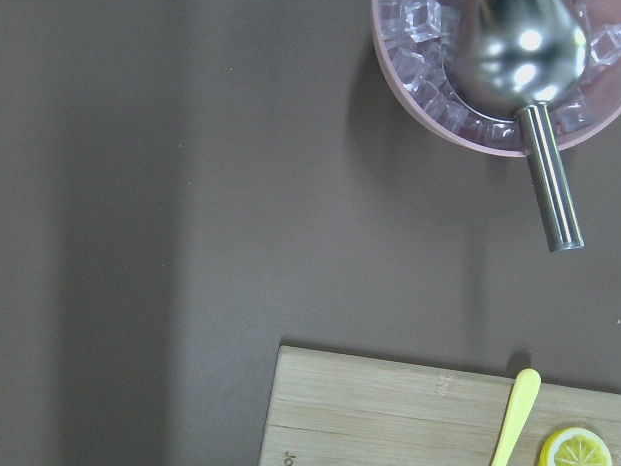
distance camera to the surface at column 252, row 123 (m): 0.381
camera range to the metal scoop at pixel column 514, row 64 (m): 0.295
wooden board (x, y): column 434, row 413
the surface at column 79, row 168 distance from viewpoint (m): 0.373
